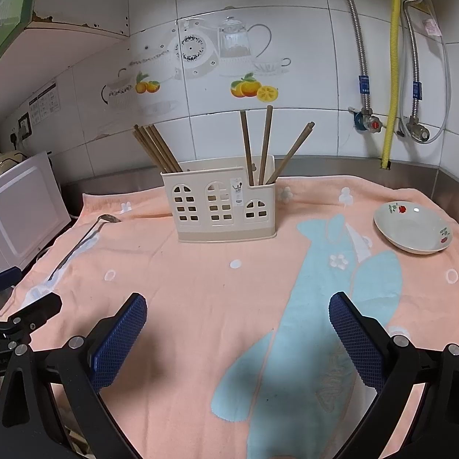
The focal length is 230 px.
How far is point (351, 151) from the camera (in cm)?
44.8
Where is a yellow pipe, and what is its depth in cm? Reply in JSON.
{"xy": [388, 146], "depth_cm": 40.8}
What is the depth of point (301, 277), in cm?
33.0
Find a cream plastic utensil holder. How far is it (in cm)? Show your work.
Pixel: (211, 199)
Endpoints: (170, 205), (274, 195)
Apparent span = √((274 - 170)² + (205 - 195)²) = 104 px
Real span ≈ 18.6 cm
Depth = focal length · real span / apparent span = 230 · 18.6 / 104 = 41.1 cm
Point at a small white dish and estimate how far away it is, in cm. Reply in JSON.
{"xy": [411, 226], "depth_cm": 37.8}
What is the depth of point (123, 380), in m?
0.203
